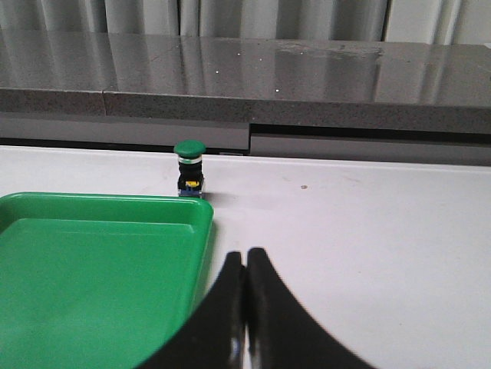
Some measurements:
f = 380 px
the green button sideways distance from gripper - Left by 0.068 meters
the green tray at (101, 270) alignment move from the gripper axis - Left by 0.143 meters, down by 0.147 meters
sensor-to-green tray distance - 0.373 meters
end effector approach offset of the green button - 0.329 meters
